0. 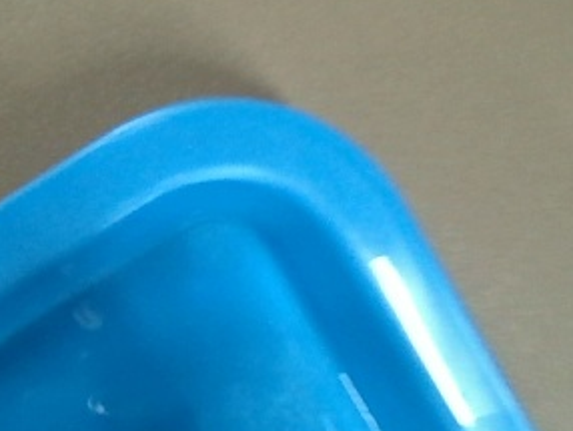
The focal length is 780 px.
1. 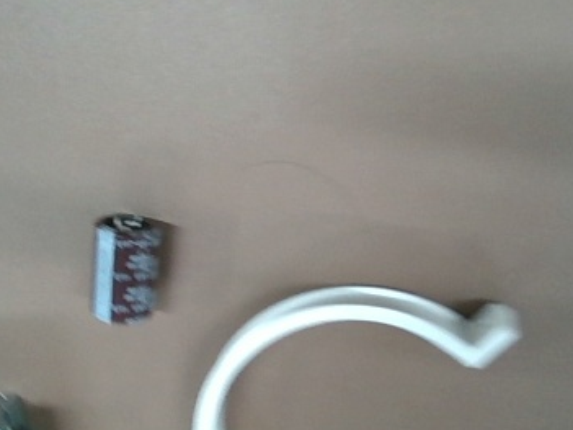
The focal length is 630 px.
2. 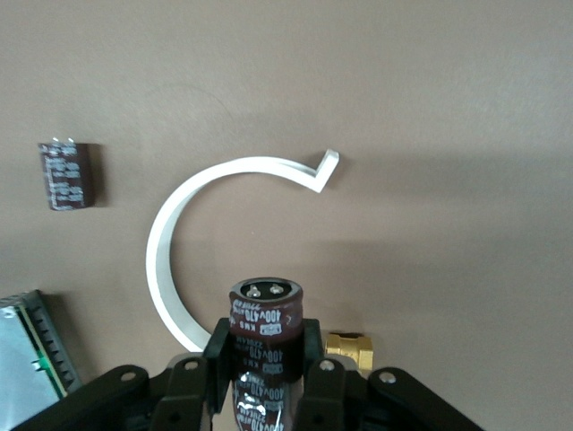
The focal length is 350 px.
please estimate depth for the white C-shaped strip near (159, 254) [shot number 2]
25.3 cm

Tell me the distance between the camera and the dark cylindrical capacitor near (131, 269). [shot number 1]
30.0 cm

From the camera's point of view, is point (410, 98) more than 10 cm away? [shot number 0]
yes

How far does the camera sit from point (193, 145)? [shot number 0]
13.0 cm

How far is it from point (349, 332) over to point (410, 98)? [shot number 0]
5.0 cm

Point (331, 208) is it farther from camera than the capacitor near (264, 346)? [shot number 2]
yes

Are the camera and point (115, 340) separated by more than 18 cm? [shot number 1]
yes

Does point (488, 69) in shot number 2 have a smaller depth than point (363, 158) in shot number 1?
yes

